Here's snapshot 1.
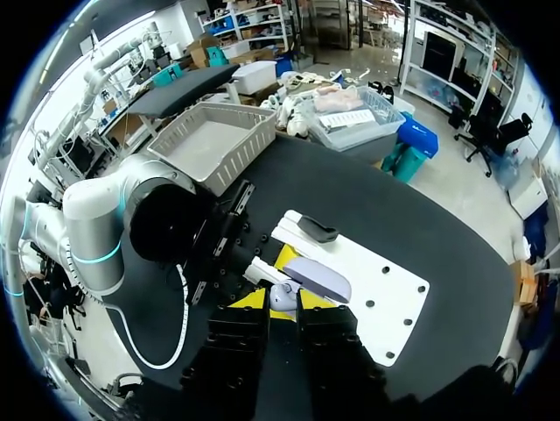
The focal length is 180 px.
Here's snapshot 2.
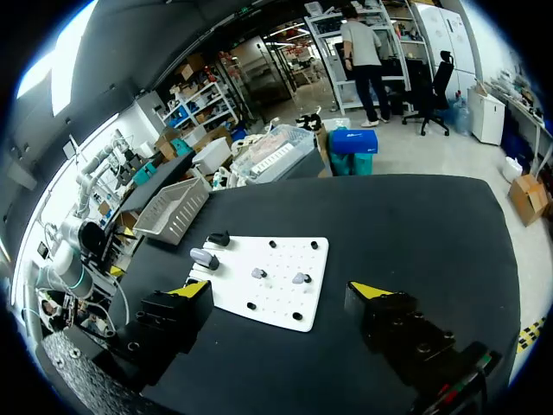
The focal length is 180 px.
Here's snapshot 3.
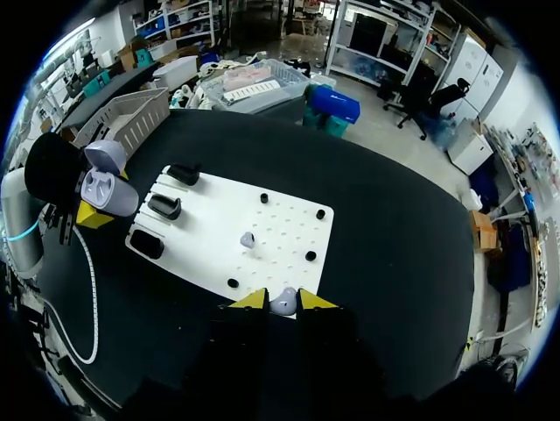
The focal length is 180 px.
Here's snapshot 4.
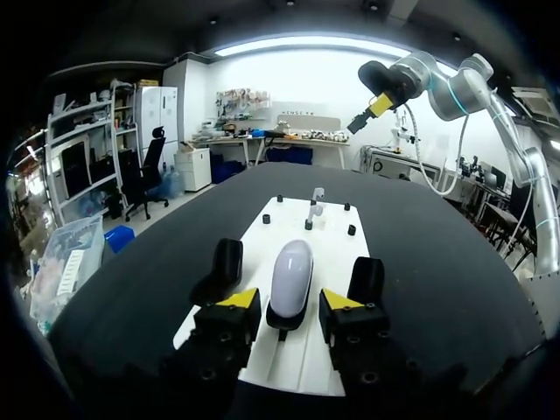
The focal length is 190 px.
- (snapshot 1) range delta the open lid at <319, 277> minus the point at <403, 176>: -1015 mm
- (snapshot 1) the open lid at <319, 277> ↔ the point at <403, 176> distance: 1377 mm
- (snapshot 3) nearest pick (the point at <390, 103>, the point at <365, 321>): the point at <365, 321>
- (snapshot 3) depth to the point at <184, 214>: 241 mm
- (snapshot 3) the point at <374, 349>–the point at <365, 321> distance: 49 mm
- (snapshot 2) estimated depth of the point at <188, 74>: 2418 mm
